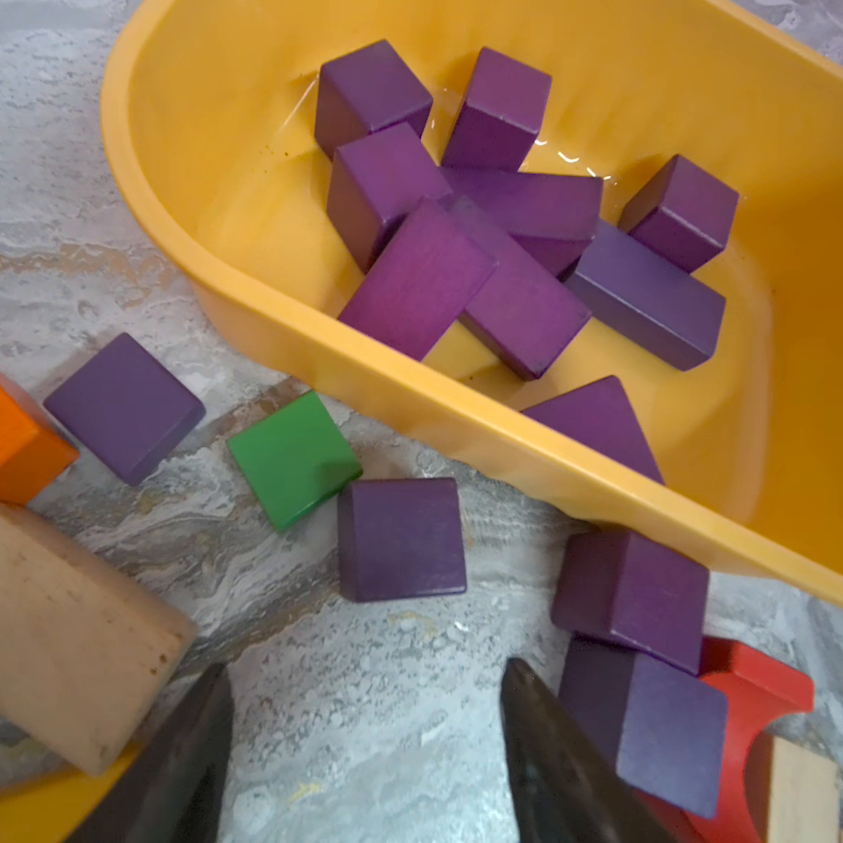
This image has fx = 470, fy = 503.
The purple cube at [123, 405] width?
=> Roughly 0.033 m.
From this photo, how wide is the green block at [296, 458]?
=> Roughly 0.030 m.
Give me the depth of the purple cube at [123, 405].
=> Roughly 0.134 m.
